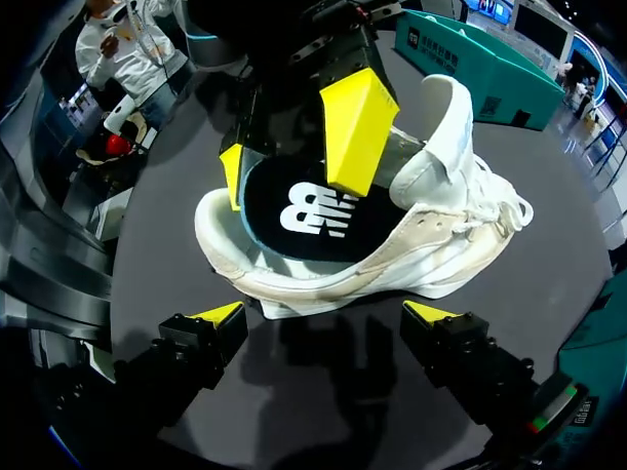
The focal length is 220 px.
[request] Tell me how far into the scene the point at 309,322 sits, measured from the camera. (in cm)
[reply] 18.3 cm
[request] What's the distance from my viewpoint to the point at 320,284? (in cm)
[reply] 11.2 cm
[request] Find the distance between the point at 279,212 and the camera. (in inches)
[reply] 3.8 in
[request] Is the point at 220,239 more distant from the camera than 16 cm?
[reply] no
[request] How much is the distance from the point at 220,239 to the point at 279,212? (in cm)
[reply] 3.3 cm
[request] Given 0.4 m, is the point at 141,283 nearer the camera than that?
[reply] yes
